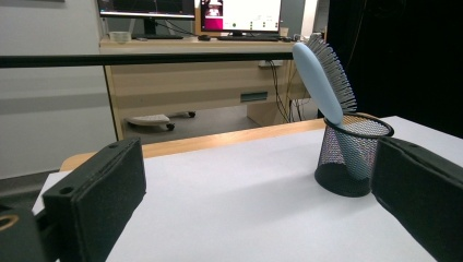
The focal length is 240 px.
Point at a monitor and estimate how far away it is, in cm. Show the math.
Location: (235, 16)
Edges: (201, 18), (279, 18)
Size in the image = 279 - 201 = 78 px
Physical size ≈ 59.9 cm
Distance from the camera = focal length * physical size / size in the image = 240 * 59.9 / 78 = 184.3 cm
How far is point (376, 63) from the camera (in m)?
1.439
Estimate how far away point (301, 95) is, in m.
1.826
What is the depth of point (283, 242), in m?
0.260
